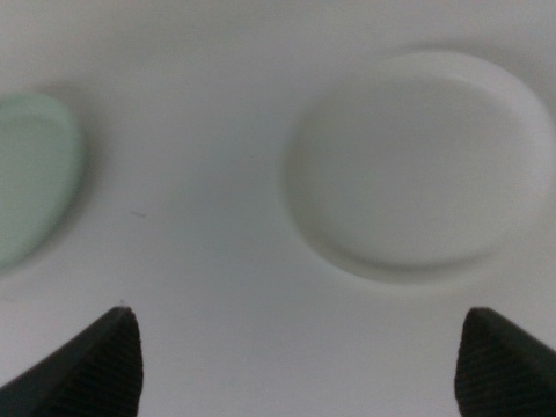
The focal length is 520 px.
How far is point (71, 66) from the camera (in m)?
0.51
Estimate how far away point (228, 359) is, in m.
0.36
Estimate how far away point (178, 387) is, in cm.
35.8
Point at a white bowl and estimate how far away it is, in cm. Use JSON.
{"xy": [426, 162], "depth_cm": 37.4}
